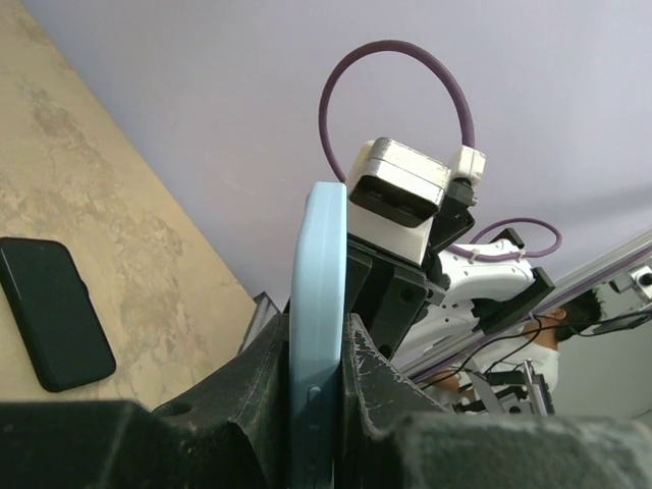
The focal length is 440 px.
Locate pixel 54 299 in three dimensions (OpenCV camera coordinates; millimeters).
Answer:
(-252, 51, 412)

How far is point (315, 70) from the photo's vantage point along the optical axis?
720 millimetres

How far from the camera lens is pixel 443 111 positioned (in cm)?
73.1

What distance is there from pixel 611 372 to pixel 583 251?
2.643 meters

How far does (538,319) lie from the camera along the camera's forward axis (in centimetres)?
81.9

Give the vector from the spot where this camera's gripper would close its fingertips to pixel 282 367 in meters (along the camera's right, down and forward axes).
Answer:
(-0.007, 0.001, -0.049)

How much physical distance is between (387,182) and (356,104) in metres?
0.556

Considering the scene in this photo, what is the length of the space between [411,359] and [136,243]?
562 mm

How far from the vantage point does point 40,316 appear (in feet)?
1.274

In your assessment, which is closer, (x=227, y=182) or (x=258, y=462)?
(x=258, y=462)

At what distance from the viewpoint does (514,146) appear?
74.7 centimetres

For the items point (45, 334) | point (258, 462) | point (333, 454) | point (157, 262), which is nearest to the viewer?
point (258, 462)

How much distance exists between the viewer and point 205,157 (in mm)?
775

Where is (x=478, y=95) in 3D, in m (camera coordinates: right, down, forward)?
(0.255, -0.249, 0.722)

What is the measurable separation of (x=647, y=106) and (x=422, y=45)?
39.7cm

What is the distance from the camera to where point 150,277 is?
0.580 m

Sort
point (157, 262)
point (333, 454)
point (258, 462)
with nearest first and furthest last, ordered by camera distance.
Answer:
point (258, 462), point (333, 454), point (157, 262)

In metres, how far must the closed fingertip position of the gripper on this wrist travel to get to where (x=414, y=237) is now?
0.112

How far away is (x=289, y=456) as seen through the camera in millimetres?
102

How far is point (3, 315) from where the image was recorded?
14.66 inches

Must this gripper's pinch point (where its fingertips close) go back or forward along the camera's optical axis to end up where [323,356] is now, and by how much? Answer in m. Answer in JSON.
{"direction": "back", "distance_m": 0.047}

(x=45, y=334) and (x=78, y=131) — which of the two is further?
(x=78, y=131)

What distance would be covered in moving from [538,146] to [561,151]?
0.142 ft

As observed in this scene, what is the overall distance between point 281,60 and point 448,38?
0.891 feet

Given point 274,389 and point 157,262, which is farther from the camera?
point 157,262

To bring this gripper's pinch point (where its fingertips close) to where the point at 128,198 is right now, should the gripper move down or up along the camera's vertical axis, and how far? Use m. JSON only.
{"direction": "up", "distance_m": 0.094}

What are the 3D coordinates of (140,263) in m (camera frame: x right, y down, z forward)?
(-0.243, 0.025, 0.580)
